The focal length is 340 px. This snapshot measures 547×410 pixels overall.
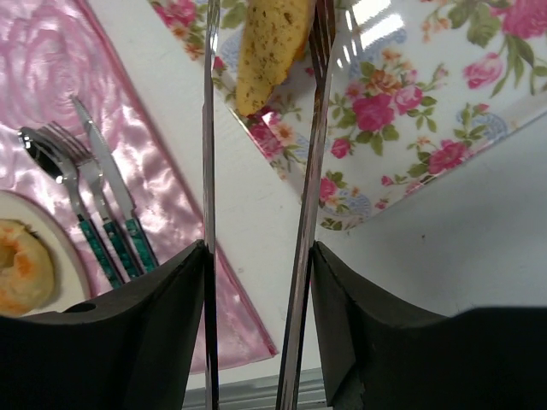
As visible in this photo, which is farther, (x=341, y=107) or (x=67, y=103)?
(x=67, y=103)

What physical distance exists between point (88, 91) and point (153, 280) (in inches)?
10.05

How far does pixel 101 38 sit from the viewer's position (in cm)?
26.5

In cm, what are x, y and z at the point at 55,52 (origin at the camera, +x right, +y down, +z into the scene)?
(-18.6, -13.5, 28.3)

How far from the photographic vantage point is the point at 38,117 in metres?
0.31

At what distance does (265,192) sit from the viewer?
259mm

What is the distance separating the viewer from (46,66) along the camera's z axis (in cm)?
29.1

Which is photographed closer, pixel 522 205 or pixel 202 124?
pixel 522 205

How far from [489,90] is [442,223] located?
0.08m

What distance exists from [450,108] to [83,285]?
0.38 metres

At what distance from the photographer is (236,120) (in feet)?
0.81

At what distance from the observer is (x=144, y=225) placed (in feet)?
1.01

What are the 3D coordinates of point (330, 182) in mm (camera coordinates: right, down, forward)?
(40, -20, 236)

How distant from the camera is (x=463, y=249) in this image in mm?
220

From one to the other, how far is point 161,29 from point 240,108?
9.4cm

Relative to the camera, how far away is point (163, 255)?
31.2 centimetres

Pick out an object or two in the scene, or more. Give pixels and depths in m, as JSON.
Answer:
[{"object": "bread slice", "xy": [269, 47], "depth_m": 0.190}]

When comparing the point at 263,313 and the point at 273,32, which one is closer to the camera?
the point at 273,32
